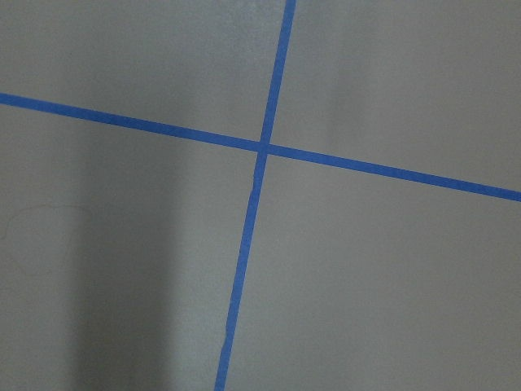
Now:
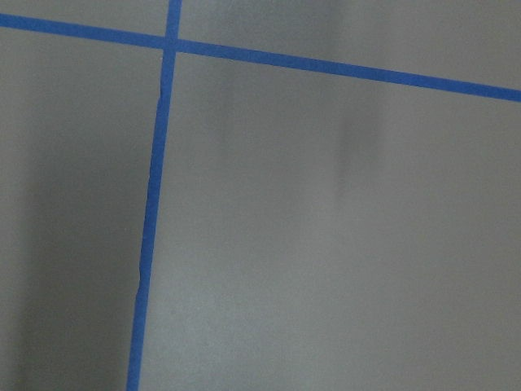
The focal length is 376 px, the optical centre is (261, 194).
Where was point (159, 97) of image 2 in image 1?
[252, 190]
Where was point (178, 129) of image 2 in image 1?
[265, 217]
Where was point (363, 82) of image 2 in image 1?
[415, 185]
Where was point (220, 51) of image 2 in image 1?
[302, 155]
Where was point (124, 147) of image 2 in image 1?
[221, 229]
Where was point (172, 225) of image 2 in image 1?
[255, 293]
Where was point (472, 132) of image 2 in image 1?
[501, 228]
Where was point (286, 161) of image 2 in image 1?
[350, 246]
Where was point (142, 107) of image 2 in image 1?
[237, 198]
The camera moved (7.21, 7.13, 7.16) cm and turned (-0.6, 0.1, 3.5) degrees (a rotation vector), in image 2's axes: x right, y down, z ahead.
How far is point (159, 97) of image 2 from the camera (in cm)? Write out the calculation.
Same point in image 1: (252, 190)
Lens distortion: small
Corrected for the turn = (252, 190) rotated by (0.6, -0.1, -3.5) degrees = (251, 187)
Disparity in x = 251 − 159 = 92 px
Pixels from centre = 251 − 261 = -10 px
Depth = (focal length × move right − pixels from centre × move ahead) ÷ disparity = (376 × 7.21 − (-10) × 7.16) ÷ 92 = (2710.96 − (-71.6)) ÷ 92 = 2782.56 ÷ 92 = 30.2 cm
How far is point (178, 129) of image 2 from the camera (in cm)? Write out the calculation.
Same point in image 1: (265, 217)
Lens distortion: small
Corrected for the turn = (265, 217) rotated by (0.6, -0.1, -3.5) degrees = (266, 213)
Disparity in x = 266 − 178 = 88 px
Pixels from centre = 266 − 261 = 5 px
Depth = (focal length × move right − pixels from centre × move ahead) ÷ disparity = (376 × 7.21 − 5 × 7.16) ÷ 88 = (2710.96 − 35.8) ÷ 88 = 2675.16 ÷ 88 = 30.4 cm
